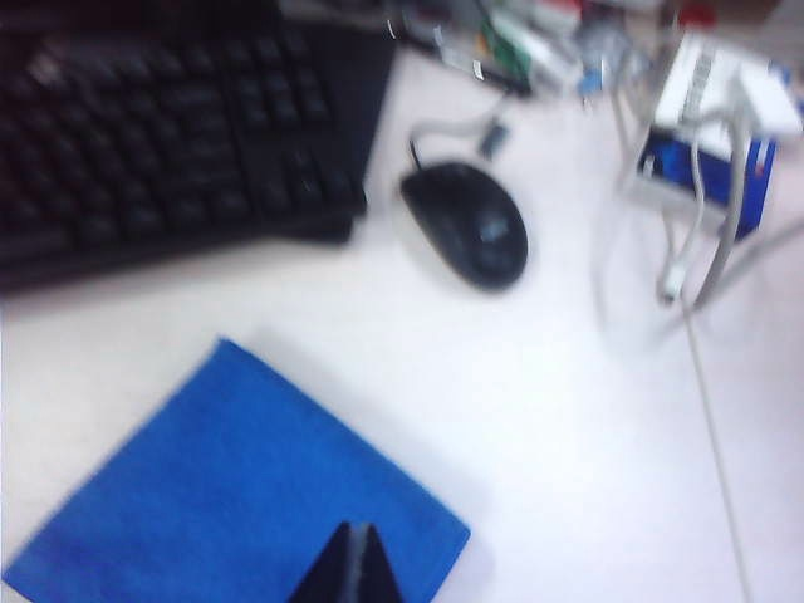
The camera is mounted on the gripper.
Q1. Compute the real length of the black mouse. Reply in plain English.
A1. 0.103 m end to end.

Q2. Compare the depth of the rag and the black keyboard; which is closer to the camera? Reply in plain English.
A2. The rag.

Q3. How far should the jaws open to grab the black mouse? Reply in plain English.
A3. Looks like 0.060 m.

